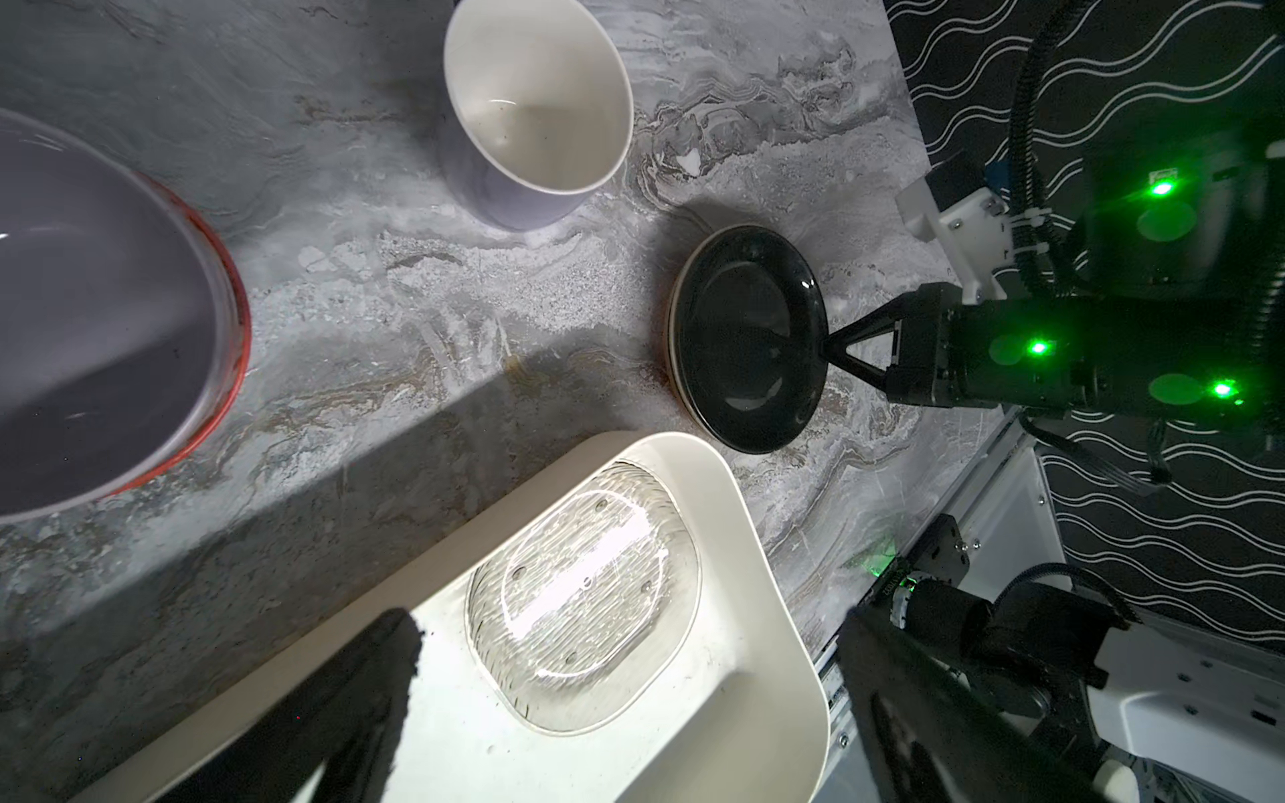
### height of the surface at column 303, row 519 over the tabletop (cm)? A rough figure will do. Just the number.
0

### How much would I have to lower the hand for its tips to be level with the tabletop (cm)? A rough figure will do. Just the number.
20

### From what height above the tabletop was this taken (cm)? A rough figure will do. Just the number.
28

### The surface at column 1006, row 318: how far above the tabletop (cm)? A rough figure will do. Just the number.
15

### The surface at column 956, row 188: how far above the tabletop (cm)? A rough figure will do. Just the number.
13

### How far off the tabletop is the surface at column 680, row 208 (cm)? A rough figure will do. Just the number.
0

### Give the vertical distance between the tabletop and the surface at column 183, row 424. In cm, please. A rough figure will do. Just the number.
8

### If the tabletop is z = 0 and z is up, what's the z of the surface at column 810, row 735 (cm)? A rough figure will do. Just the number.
7

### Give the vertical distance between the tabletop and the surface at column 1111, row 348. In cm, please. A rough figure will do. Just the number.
19

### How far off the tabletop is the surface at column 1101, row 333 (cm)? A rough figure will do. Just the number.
19

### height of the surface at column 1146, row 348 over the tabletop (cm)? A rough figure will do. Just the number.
20

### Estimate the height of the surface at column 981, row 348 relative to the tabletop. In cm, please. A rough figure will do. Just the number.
14

